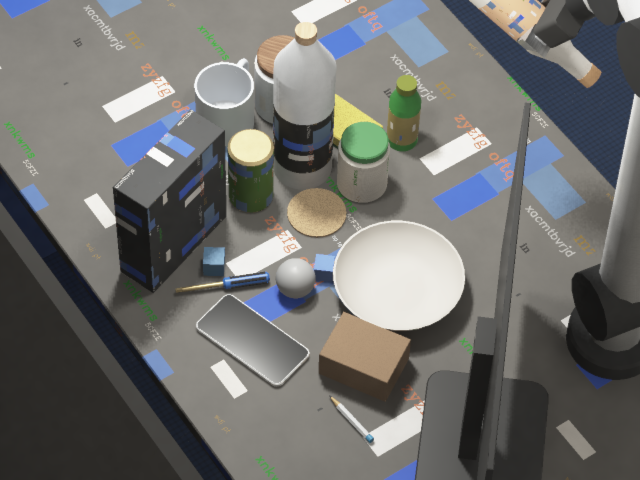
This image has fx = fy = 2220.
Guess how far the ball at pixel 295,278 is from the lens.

3.12 metres

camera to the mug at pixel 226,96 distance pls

3.35 metres

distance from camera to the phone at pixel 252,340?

3.11 metres

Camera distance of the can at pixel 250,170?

3.16 metres

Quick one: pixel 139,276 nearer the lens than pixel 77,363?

no

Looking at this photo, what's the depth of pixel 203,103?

3.25 metres

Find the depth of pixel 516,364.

3.11 metres

